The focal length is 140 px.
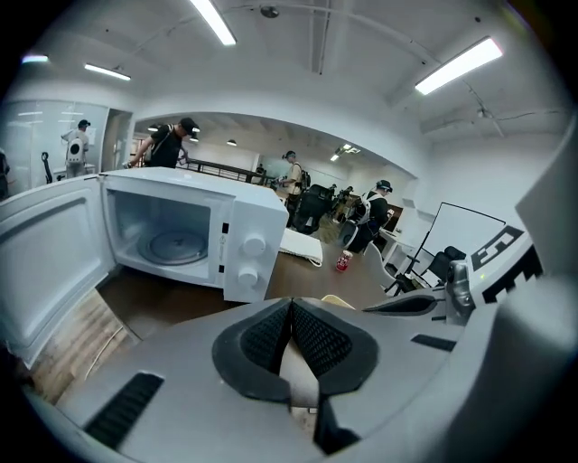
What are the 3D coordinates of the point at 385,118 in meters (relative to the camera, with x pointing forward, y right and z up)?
(1.870, 1.860, 2.190)

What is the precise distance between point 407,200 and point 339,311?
3.598 m

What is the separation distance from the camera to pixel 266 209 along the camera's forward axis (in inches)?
8.56

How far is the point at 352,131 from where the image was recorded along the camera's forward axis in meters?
2.072

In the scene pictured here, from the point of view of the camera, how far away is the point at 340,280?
517 millimetres

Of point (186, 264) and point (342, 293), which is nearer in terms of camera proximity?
point (186, 264)

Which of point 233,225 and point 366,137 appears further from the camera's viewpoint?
point 366,137

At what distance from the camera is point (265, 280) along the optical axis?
27.9 centimetres

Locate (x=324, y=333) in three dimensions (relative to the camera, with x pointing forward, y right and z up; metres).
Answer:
(0.064, 0.019, -0.056)

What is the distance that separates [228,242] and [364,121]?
122.49 inches

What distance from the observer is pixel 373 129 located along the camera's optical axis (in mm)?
1998

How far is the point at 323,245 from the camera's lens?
80.1 centimetres

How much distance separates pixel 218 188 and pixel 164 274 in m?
0.253

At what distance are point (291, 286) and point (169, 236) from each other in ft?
1.424

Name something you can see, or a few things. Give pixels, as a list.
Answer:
- glass turntable (176, 246)

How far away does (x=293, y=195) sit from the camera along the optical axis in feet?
8.606

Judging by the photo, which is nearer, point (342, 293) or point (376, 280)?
point (342, 293)

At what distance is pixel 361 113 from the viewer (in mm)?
1909
